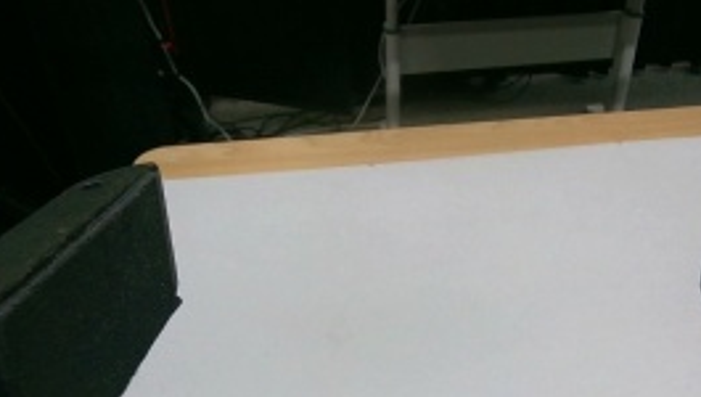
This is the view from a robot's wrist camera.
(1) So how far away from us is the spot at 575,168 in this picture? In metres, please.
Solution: Roughly 0.431m.
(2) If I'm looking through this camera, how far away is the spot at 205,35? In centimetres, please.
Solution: Depth: 215.6cm.
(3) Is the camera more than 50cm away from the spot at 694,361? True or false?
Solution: False
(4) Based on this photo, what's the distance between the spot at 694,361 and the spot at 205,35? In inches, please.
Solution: 83.6in
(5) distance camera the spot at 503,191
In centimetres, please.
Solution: The camera is 40.8cm from the spot at 503,191.
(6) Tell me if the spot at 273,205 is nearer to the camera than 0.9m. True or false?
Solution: True
